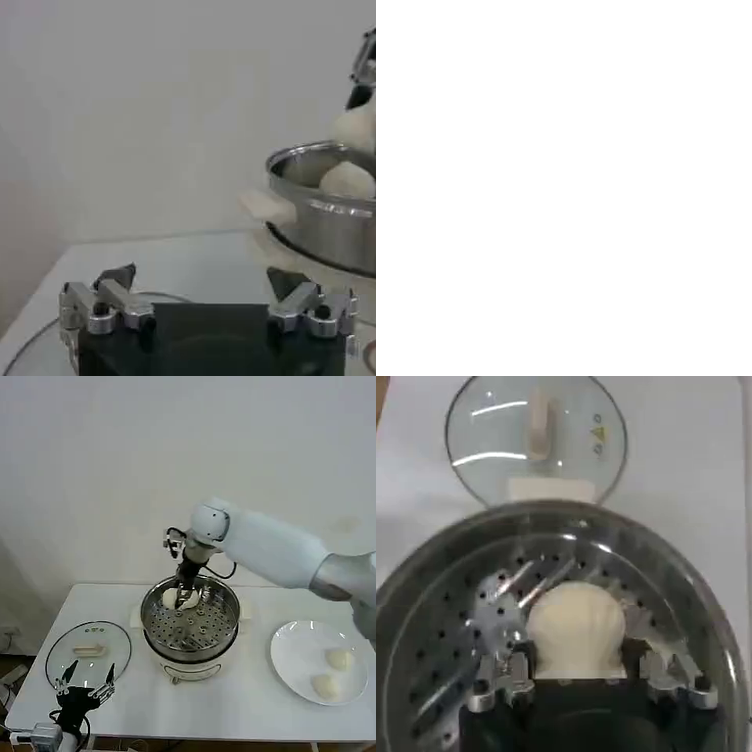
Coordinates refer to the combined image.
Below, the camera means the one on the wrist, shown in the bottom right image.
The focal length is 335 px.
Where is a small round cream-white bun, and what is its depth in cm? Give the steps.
Position in the image: (577, 627)
Opposite edges: (526, 630), (625, 630)
Size in pixels = 625 - 526 = 99 px
True size ≈ 6.1 cm
Distance from the camera = focal length * true size / size in pixels = 335 * 6.1 / 99 = 20.6 cm
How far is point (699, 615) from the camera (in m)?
0.27
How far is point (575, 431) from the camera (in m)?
0.53
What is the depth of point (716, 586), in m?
0.50
